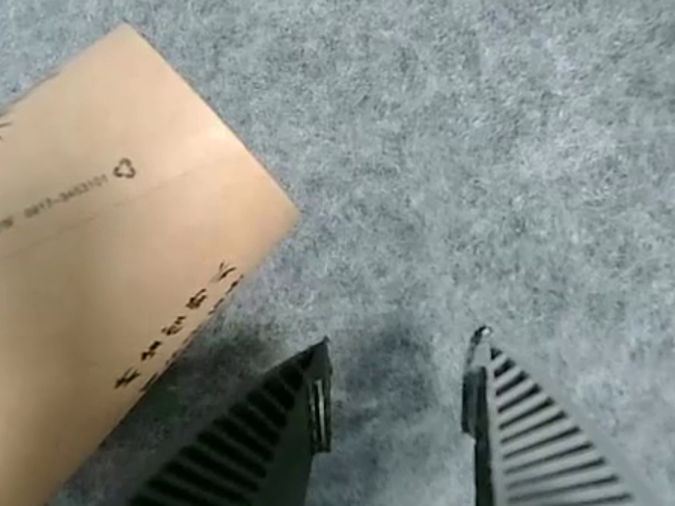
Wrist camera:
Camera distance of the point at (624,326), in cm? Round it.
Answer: 13 centimetres.
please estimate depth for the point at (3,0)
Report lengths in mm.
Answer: 206 millimetres.
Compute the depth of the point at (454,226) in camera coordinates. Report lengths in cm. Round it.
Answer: 15 centimetres.
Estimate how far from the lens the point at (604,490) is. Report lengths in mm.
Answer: 85 millimetres.
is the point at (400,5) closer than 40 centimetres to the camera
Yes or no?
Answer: Yes.
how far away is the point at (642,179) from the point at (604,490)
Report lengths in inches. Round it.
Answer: 3 inches.
